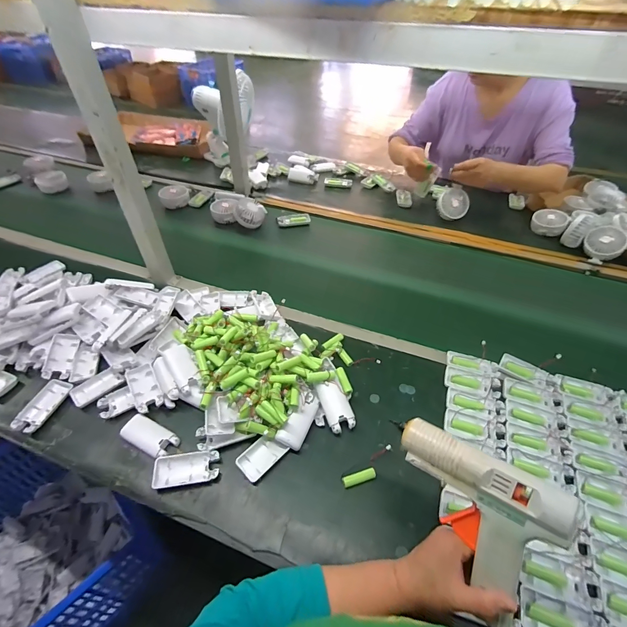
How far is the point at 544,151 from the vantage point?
1.069m

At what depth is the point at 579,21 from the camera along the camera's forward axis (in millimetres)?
348

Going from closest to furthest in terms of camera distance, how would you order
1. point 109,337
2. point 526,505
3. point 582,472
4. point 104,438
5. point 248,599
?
point 526,505 → point 248,599 → point 582,472 → point 104,438 → point 109,337

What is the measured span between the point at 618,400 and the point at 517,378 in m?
0.178

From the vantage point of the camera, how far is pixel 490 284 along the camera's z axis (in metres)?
1.091

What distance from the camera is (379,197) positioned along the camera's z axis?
3.996ft

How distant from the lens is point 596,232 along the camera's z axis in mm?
949

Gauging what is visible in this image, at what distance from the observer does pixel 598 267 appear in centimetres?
91.6

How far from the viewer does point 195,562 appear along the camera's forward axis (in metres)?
1.190

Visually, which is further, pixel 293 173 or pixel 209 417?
pixel 293 173

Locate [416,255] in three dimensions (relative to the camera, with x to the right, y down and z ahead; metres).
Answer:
(0.344, -0.192, 1.151)

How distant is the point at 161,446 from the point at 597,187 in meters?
1.403

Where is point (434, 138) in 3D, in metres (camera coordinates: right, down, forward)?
(0.433, -0.627, 1.239)

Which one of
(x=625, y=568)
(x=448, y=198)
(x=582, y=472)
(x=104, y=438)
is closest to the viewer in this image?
(x=625, y=568)

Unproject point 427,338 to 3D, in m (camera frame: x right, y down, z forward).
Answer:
(0.423, 0.093, 1.283)

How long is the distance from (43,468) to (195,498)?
0.882 m

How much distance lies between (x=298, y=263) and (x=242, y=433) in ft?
2.317

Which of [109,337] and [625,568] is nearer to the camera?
[625,568]

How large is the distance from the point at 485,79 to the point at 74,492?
182.0cm

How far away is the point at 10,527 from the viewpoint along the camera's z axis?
1.056 meters

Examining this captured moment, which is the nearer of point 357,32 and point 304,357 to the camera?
point 357,32

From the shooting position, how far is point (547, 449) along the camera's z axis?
21.80 inches

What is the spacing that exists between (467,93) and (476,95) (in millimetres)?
30
